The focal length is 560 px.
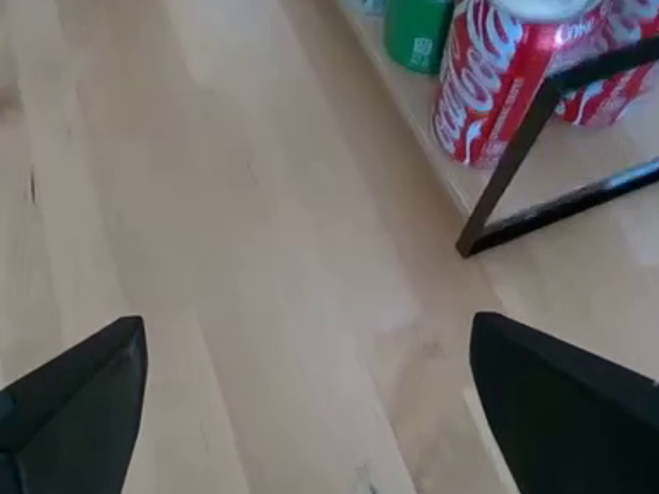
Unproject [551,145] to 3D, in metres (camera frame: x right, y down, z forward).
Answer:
(0.133, -0.062, 0.361)

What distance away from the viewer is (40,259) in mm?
389

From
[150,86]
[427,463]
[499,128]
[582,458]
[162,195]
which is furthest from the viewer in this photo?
[150,86]

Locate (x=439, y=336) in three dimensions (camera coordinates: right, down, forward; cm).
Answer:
(6.9, 5.7, 36.7)

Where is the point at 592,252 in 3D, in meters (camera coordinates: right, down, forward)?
(0.170, 0.003, 0.389)

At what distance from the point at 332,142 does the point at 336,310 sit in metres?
0.13

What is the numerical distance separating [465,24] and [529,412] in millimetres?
222

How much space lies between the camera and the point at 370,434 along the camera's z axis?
344 mm

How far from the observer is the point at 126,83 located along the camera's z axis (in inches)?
17.69

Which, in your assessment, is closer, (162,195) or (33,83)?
(162,195)

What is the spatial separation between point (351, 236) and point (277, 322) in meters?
0.08

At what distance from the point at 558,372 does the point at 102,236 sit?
370mm

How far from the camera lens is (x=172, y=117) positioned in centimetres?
43.5

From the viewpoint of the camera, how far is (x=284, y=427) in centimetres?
34.5

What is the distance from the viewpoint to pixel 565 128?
0.36 m

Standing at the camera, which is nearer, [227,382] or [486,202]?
[486,202]

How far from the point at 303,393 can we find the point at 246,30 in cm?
30.4

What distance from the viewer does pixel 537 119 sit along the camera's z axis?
0.804ft

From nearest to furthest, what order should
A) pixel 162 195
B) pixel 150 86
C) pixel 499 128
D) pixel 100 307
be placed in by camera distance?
pixel 499 128 → pixel 100 307 → pixel 162 195 → pixel 150 86

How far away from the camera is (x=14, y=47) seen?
469mm

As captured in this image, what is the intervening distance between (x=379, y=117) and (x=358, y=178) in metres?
0.05

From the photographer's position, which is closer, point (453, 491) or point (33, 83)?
point (453, 491)

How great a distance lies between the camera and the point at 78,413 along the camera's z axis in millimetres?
68
